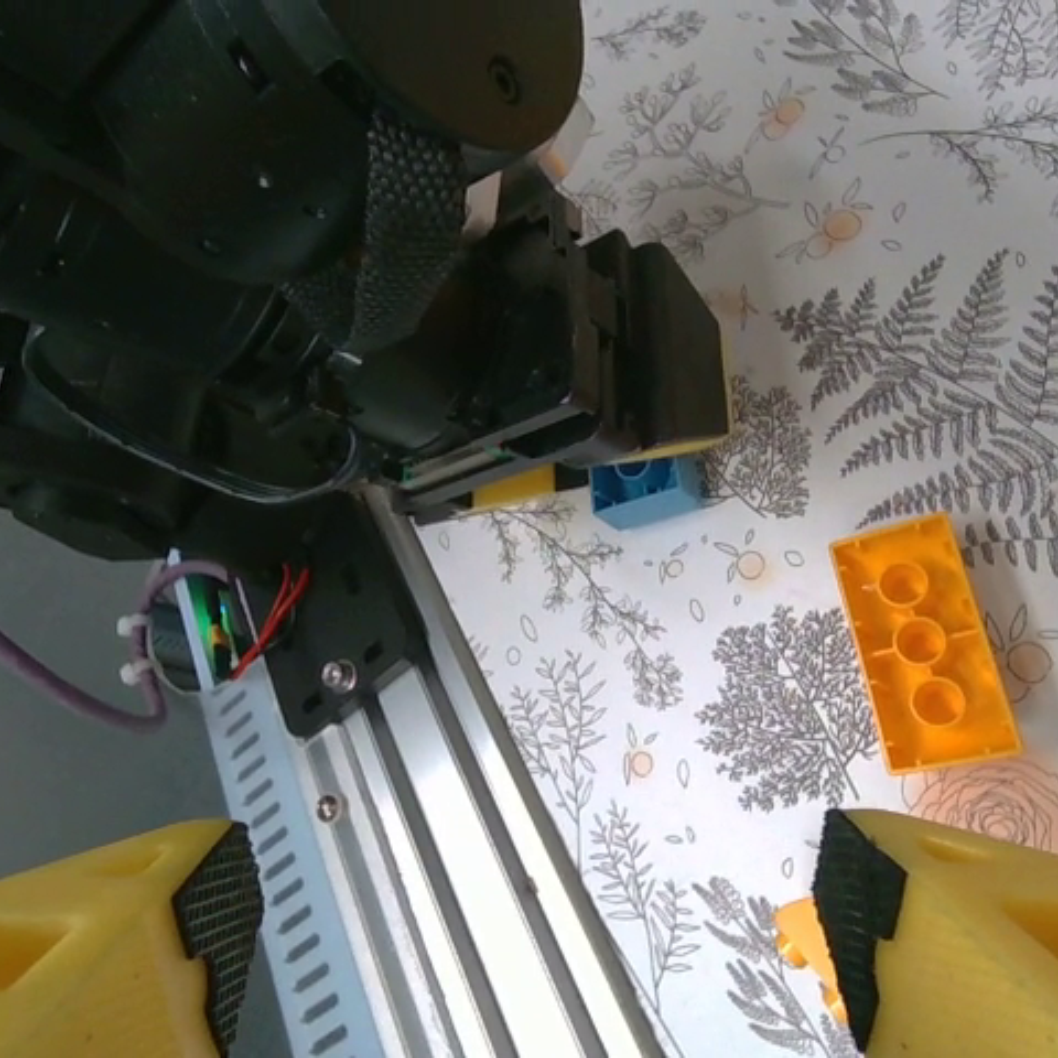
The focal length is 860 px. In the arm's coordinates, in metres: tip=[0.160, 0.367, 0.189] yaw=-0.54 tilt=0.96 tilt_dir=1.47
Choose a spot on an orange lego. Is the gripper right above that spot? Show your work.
Orange lego: pixel (944, 715)
Going straight down, the gripper lands at: (865, 867)
Gap right in the image ≈ 0.029 m
Gap up in the image ≈ 0.034 m
Image right, in the arm's axes = (cos(yaw), sin(yaw)) = (cos(-0.54), sin(-0.54)) = (0.858, -0.514)
Image up, in the arm's axes = (-sin(yaw), cos(yaw)) = (0.514, 0.858)
Move = gap right × image right + gap up × image up = 0.029 × (0.858, -0.514) + 0.034 × (0.514, 0.858) = (0.042, 0.014) m
New position = tip + move = (0.160, 0.367) + (0.042, 0.014) = (0.202, 0.381) m
Length of the move = √(0.042² + 0.014²) = 0.044 m
Lined up (within 0.02 m)? 0.044 ≥ 0.02, so no
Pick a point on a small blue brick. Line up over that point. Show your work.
Small blue brick: pixel (635, 494)
Going straight down, the gripper lands at: (865, 867)
Gap right in the image ≈ -0.048 m
Gap up in the image ≈ 0.113 m
Image right, in the arm's axes = (cos(yaw), sin(yaw)) = (cos(-0.54), sin(-0.54)) = (0.858, -0.514)
Image up, in the arm's axes = (-sin(yaw), cos(yaw)) = (0.514, 0.858)
Move = gap right × image right + gap up × image up = -0.048 × (0.858, -0.514) + 0.113 × (0.514, 0.858) = (0.017, 0.122) m
New position = tip + move = (0.160, 0.367) + (0.017, 0.122) = (0.177, 0.489) m
Length of the move = √(0.017² + 0.122²) = 0.123 m
Lined up before the move (within 0.02 m)? 0.123 ≥ 0.02, so no
